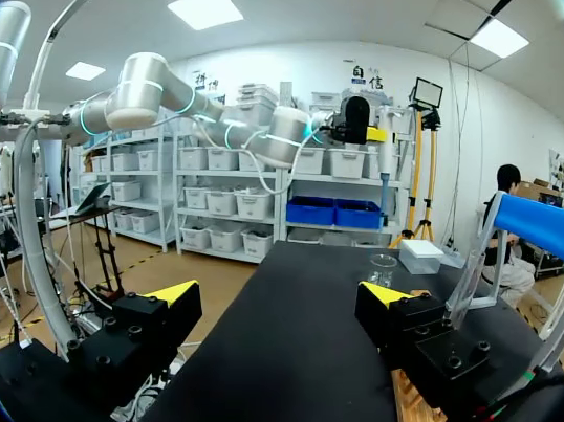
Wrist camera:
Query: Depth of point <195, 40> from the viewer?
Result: 200.4 cm
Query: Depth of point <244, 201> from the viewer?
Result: 194.2 cm
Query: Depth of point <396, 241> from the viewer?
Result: 173.7 cm
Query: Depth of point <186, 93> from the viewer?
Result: 54.1 cm
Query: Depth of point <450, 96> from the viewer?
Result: 182.2 cm
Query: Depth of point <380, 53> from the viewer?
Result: 192.7 cm
